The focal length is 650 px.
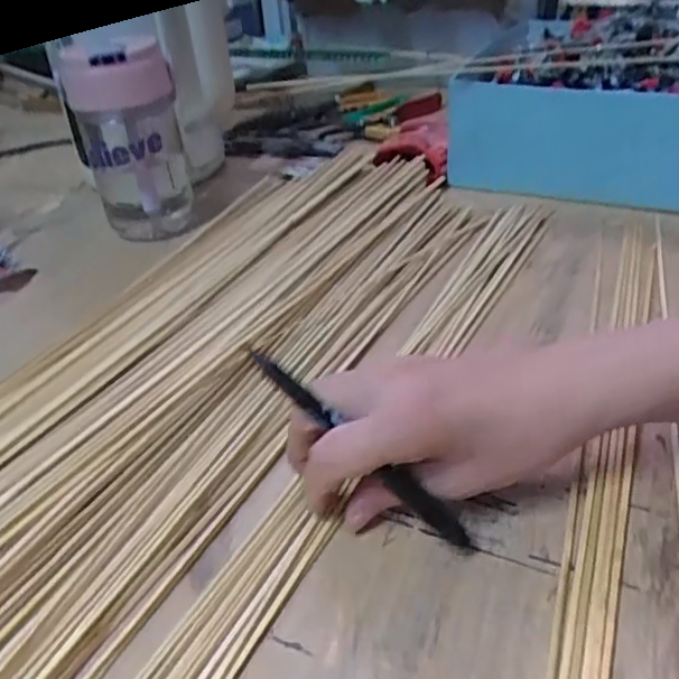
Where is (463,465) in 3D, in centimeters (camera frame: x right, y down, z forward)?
(5.4, 5.5, 28.2)

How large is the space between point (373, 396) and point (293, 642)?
0.353 feet

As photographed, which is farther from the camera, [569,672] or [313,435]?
[313,435]

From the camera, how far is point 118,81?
0.508 meters

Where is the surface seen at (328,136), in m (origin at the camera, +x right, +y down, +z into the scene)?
(-0.013, -0.242, 0.771)

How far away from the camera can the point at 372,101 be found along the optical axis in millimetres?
861

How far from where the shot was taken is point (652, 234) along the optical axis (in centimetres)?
52.1

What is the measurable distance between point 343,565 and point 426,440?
0.072m

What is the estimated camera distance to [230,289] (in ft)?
1.449

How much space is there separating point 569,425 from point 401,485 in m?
0.079

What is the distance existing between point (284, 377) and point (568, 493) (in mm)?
154

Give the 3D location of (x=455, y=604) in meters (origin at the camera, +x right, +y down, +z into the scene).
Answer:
(0.050, 0.113, 0.277)

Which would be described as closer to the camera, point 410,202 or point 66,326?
point 66,326

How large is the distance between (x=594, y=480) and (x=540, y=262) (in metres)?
0.228

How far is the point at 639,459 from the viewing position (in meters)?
0.333

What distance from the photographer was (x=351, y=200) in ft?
1.824

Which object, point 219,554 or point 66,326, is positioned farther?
point 66,326

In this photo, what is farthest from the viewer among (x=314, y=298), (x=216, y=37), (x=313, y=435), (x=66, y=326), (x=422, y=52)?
(x=422, y=52)

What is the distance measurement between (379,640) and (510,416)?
108 mm

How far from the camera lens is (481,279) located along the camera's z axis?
19.19 inches

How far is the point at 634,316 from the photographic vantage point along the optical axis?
1.442 feet

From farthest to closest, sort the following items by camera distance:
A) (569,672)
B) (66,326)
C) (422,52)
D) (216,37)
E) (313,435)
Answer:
(422,52) > (216,37) > (66,326) > (313,435) > (569,672)

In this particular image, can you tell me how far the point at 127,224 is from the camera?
57.5cm
